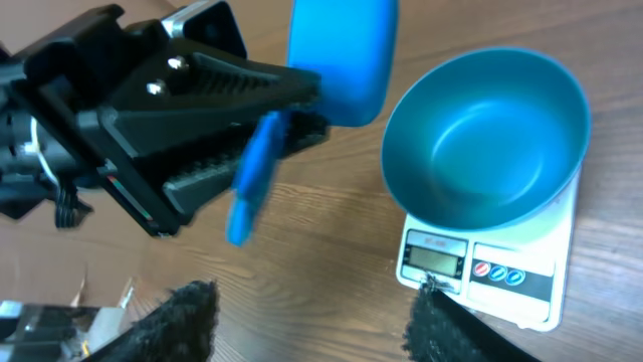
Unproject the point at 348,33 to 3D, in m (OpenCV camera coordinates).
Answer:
(0.013, -0.066, 0.147)

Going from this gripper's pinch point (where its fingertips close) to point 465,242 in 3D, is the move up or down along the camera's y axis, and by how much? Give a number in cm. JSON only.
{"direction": "down", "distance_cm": 3.0}

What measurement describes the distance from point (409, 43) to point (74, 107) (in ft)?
1.545

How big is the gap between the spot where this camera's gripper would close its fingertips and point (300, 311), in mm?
399

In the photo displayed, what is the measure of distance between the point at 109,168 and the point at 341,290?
0.350 metres

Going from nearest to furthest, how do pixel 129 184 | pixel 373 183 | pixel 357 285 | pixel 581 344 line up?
pixel 129 184
pixel 581 344
pixel 357 285
pixel 373 183

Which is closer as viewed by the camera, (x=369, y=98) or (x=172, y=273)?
(x=369, y=98)

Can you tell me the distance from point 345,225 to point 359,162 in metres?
0.095

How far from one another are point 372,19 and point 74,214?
0.173 metres

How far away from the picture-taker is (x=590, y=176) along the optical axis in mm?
298

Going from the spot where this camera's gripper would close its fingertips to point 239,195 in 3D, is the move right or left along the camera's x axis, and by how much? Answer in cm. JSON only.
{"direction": "left", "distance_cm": 2.7}

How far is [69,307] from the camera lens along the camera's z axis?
74.0 cm

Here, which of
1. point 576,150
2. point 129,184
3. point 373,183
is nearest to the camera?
point 129,184

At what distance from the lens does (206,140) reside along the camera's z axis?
0.161 meters

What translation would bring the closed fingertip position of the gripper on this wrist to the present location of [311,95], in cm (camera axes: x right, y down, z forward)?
(-0.3, -7.0, 4.0)

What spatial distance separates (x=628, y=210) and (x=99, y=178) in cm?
38.4

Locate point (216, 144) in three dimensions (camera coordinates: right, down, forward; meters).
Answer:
(-0.050, -0.017, 0.161)

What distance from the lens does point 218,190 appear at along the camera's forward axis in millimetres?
152

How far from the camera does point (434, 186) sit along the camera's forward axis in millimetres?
348

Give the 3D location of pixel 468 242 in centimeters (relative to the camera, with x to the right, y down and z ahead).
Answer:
(15.2, 6.4, 32.8)

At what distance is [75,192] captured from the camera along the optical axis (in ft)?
0.516

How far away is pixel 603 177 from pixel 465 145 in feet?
0.392

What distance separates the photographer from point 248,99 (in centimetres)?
12.9

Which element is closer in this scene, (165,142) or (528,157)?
(165,142)

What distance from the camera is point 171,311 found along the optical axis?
0.071 metres

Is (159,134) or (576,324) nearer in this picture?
(159,134)

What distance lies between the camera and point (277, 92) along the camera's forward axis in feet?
0.429
